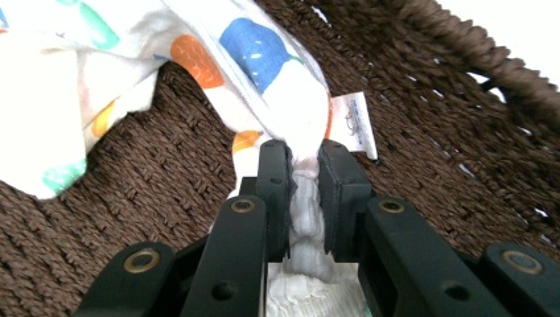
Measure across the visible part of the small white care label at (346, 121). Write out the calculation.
True size ≈ 2.6 cm
Edge pixels: (341, 95), (353, 150)
Size in the image = √((353 - 341)² + (150 - 95)²) = 56 px
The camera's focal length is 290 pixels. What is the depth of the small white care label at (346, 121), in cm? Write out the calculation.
Depth = focal length × true size / size in the image = 290 × 2.6 / 56 = 13.5 cm
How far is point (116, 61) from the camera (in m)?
0.12
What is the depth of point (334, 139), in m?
0.13
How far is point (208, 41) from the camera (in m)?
0.09
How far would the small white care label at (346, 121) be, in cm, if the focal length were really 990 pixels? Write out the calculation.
Depth = focal length × true size / size in the image = 990 × 2.6 / 56 = 46.0 cm
